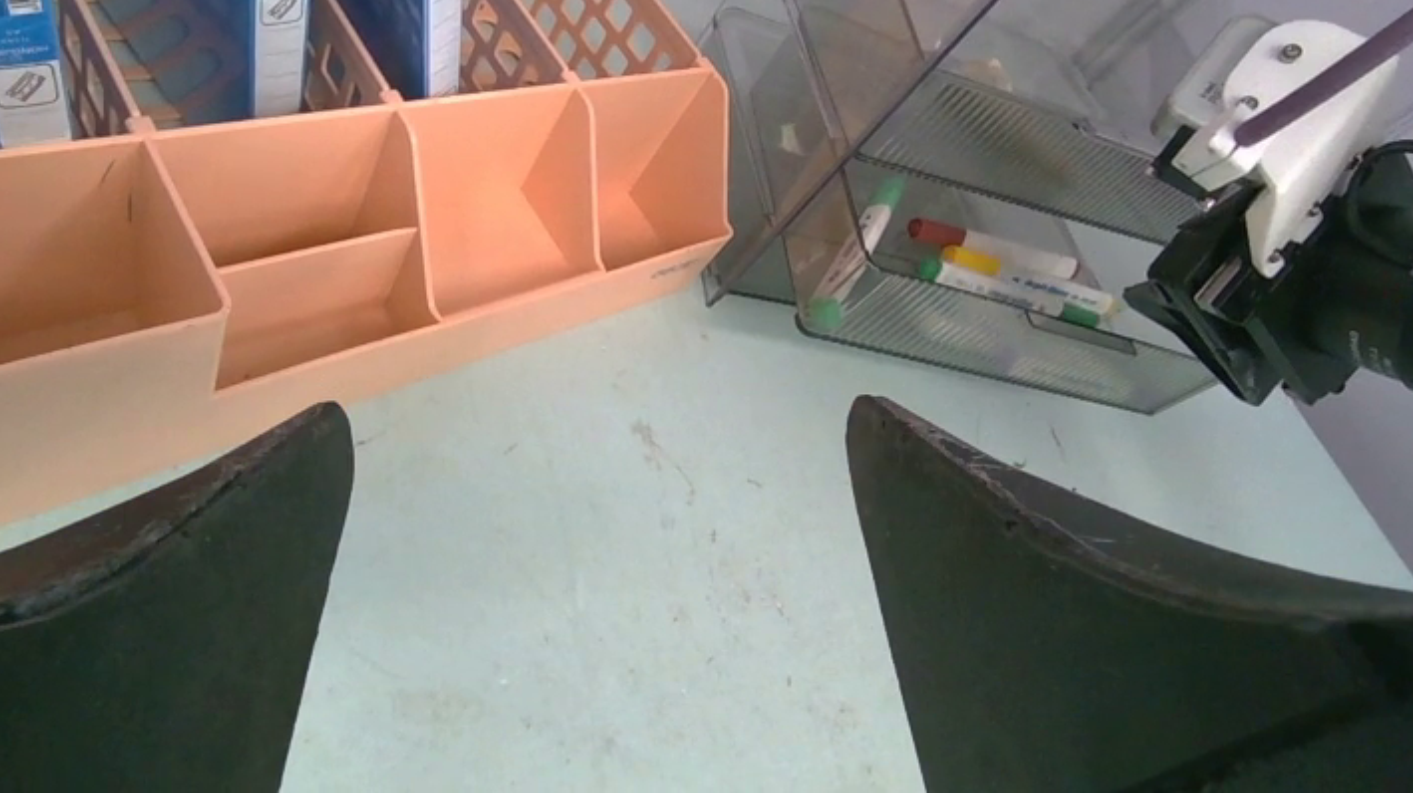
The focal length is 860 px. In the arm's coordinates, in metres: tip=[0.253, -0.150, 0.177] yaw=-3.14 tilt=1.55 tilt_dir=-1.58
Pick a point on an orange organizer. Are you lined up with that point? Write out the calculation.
Orange organizer: at (76, 305)
Going straight down, the gripper lands at: (368, 676)
Gap right in the picture ~ -0.118 m
Gap up in the picture ~ 0.099 m
Picture right, in the arm's axes = (cos(yaw), sin(yaw)) = (cos(-3.14), sin(-3.14)) = (-1.000, -0.002)
Picture up, in the arm's axes = (-sin(yaw), cos(yaw)) = (0.002, -1.000)
Move = gap right * picture right + gap up * picture up = -0.118 * (-1.000, -0.002) + 0.099 * (0.002, -1.000) = (0.118, -0.099) m
New position = tip + move = (0.253, -0.150) + (0.118, -0.099) = (0.371, -0.249) m
Length of the move = sqrt(0.118**2 + (-0.099)**2) = 0.154 m
Lined up (within 0.02 m)? 0.154 >= 0.02, so no
